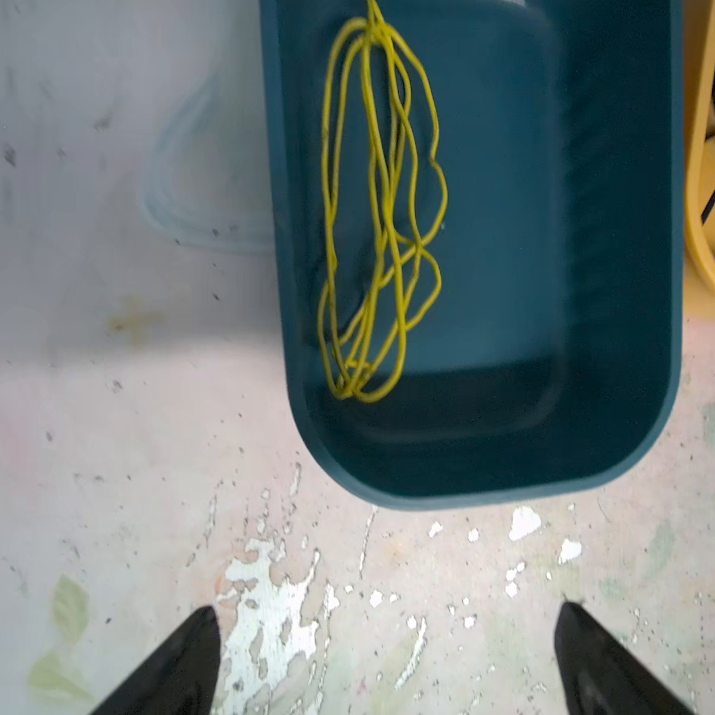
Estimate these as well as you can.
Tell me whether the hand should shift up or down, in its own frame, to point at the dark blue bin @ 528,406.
down
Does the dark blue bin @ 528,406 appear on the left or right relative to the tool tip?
right
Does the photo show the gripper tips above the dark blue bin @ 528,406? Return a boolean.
false
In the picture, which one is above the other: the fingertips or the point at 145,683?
the fingertips
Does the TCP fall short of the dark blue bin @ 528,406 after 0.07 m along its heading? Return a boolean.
true
